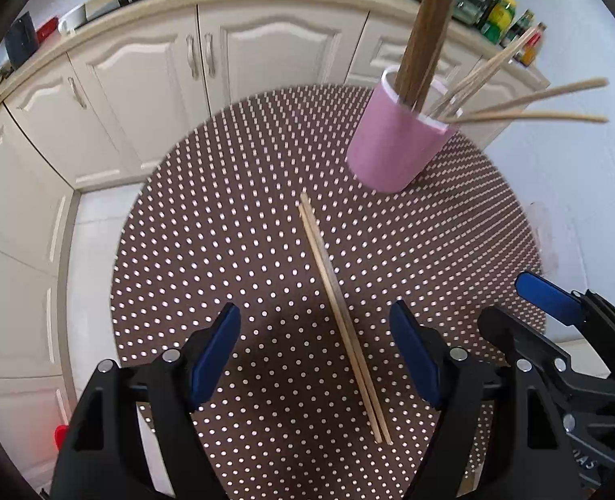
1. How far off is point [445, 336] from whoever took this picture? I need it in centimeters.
21.3 centimeters from the camera.
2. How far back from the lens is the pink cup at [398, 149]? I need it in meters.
The camera is 0.196 meters from the pink cup at [398, 149].
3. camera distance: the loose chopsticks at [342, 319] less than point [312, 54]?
yes
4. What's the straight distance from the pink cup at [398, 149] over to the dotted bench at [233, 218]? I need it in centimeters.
Just about 16.1 centimeters.
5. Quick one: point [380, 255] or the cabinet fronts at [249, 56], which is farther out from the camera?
the cabinet fronts at [249, 56]
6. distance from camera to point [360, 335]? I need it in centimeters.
The depth is 20.5 centimeters.
